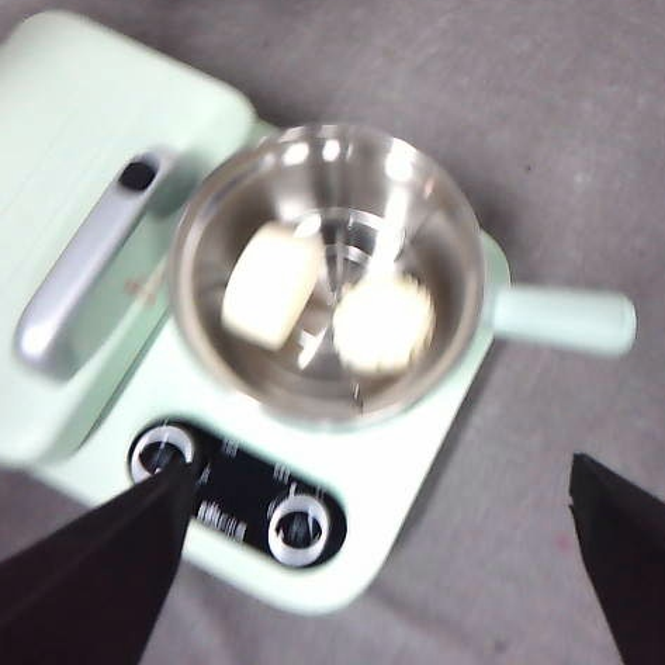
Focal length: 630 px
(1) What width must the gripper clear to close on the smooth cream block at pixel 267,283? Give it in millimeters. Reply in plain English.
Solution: The smooth cream block at pixel 267,283 measures 40 mm across.
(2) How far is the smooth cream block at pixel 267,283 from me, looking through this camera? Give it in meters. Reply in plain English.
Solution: The smooth cream block at pixel 267,283 has a depth from the camera of 0.314 m.
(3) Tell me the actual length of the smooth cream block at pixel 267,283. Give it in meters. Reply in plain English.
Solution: The longest side of the smooth cream block at pixel 267,283 is approximately 0.060 m.
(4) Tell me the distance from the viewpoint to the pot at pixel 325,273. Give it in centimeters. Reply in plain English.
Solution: From the lens, the pot at pixel 325,273 is about 33.9 cm away.
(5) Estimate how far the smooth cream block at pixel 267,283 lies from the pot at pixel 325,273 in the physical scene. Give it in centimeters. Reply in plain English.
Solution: As the crow flies, the pot at pixel 325,273 to the smooth cream block at pixel 267,283 is 3.7 cm.
